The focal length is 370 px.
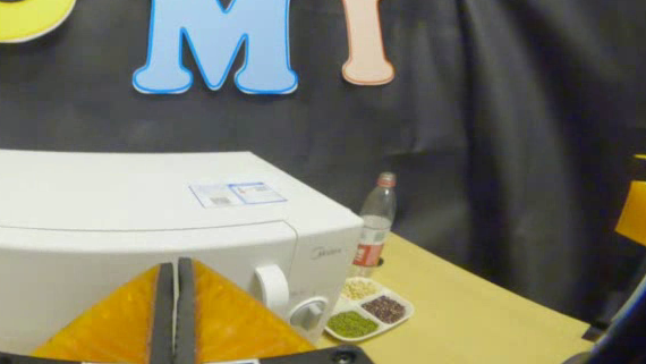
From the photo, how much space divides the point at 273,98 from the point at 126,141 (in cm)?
32.9

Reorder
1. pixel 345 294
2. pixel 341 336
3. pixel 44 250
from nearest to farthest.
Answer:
1. pixel 44 250
2. pixel 341 336
3. pixel 345 294

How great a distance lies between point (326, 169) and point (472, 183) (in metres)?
0.622

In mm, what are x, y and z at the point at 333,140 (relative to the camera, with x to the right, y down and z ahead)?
(27, -111, 876)

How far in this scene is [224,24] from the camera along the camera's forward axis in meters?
0.649

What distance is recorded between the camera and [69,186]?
0.307 metres

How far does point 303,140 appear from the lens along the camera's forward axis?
2.713 ft

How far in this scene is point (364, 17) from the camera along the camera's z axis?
0.865m

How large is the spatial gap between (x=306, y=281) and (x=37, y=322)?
0.241 m

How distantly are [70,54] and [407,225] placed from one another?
1015 millimetres

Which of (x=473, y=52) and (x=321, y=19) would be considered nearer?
(x=321, y=19)

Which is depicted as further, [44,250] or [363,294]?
[363,294]

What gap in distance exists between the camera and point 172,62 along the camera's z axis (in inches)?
24.05

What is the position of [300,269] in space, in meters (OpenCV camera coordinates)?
(-0.014, 0.090, 0.330)

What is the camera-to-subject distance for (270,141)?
0.781 m

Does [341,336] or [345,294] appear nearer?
[341,336]

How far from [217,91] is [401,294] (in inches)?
23.27

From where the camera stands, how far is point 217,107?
27.21 inches

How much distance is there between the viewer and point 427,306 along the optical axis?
0.632 meters

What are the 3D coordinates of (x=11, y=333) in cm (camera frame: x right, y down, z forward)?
(-23.4, 17.6, 20.8)

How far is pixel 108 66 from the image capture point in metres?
0.537

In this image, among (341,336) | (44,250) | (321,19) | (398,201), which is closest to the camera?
(44,250)

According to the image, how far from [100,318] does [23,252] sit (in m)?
0.158
